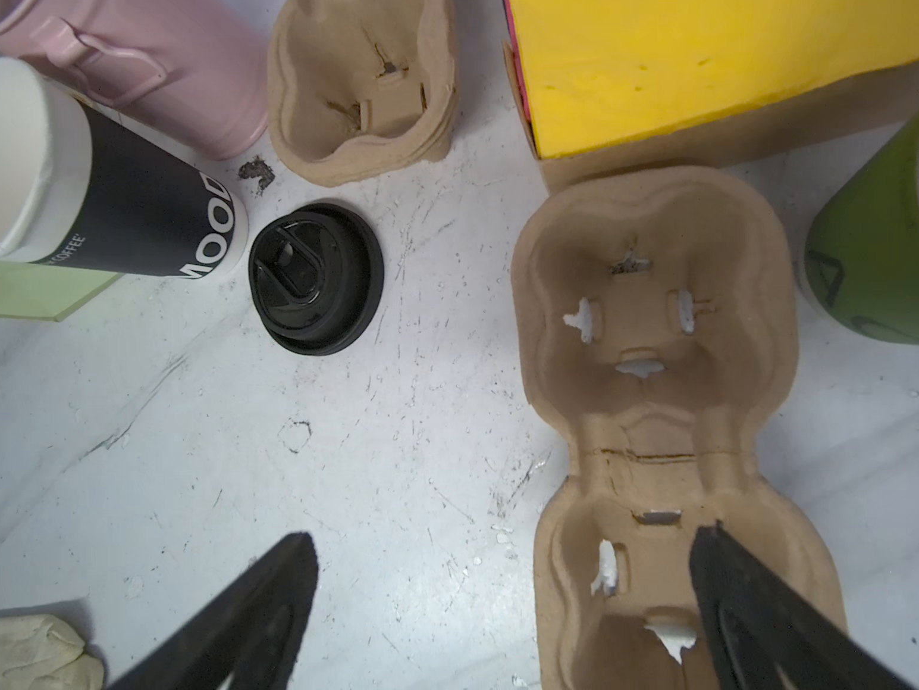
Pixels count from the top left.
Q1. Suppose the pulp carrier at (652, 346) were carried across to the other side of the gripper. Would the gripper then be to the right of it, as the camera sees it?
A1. yes

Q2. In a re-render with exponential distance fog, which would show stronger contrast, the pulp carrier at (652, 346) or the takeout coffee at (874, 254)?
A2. the takeout coffee

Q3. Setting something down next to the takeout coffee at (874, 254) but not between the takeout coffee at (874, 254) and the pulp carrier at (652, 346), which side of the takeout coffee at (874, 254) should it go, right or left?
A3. right

